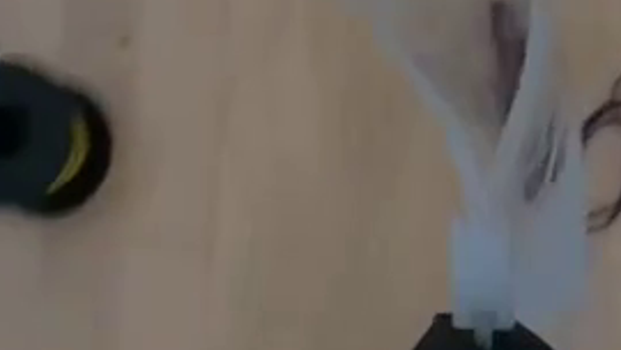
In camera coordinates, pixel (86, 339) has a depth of 35 centimetres.
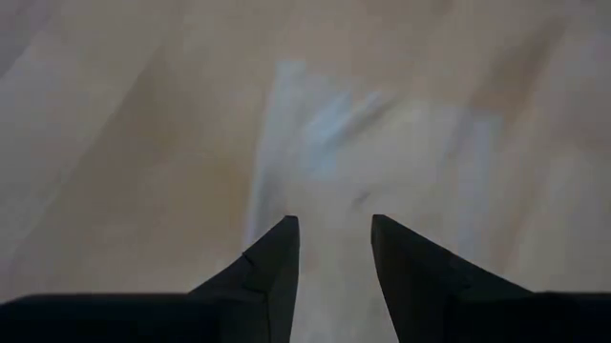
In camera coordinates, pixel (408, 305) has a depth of 8 centimetres.
